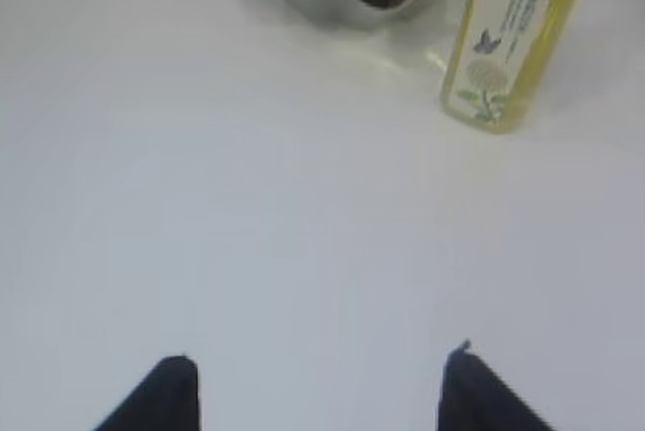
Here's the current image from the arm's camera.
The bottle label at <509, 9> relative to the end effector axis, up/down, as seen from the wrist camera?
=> 2.3 cm up.
